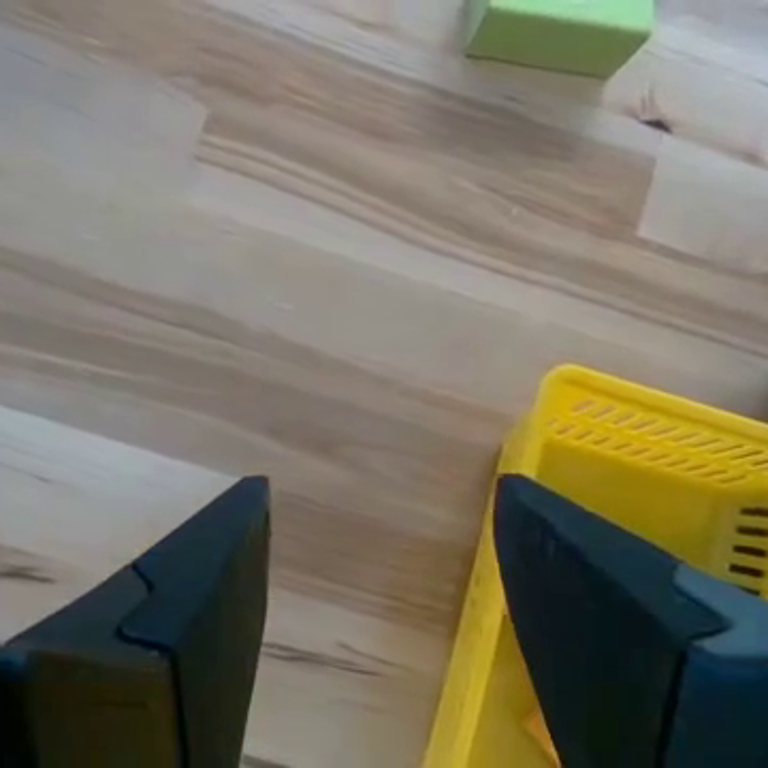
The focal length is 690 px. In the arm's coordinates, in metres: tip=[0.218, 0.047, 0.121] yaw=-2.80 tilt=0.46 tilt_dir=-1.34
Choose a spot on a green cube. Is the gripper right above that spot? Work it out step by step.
Green cube: pixel (570, 35)
Spot straight below the gripper: (331, 474)
Error right in the image ≈ 0.086 m
Error up in the image ≈ 0.161 m
Image right, in the arm's axes = (cos(yaw), sin(yaw)) = (cos(-2.80), sin(-2.80)) = (-0.942, -0.335)
Image up, in the arm's axes = (-sin(yaw), cos(yaw)) = (0.335, -0.942)
Move = error right * image right + error up * image up = 0.086 * (-0.942, -0.335) + 0.161 * (0.335, -0.942) = (-0.027, -0.180) m
New position = tip + move = (0.218, 0.047) + (-0.027, -0.180) = (0.191, -0.133) m
Distance to move = sqrt((-0.027)^2 + (-0.180)^2) = 0.182 m
Lined up (within 0.02 m)? 0.182 >= 0.02, so no
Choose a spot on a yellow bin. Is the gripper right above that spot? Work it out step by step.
Yellow bin: pixel (764, 502)
Spot straight below the gripper: (331, 474)
Error right in the image ≈ 0.152 m
Error up in the image ≈ -0.008 m
Image right, in the arm's axes = (cos(yaw), sin(yaw)) = (cos(-2.80), sin(-2.80)) = (-0.942, -0.335)
Image up, in the arm's axes = (-sin(yaw), cos(yaw)) = (0.335, -0.942)
Move = error right * image right + error up * image up = 0.152 * (-0.942, -0.335) + (-0.008) * (0.335, -0.942) = (-0.146, -0.043) m
New position = tip + move = (0.218, 0.047) + (-0.146, -0.043) = (0.072, 0.004) m
Distance to move = sqrt((-0.146)^2 + (-0.043)^2) = 0.152 m
Lined up (within 0.02 m)? 0.152 >= 0.02, so no
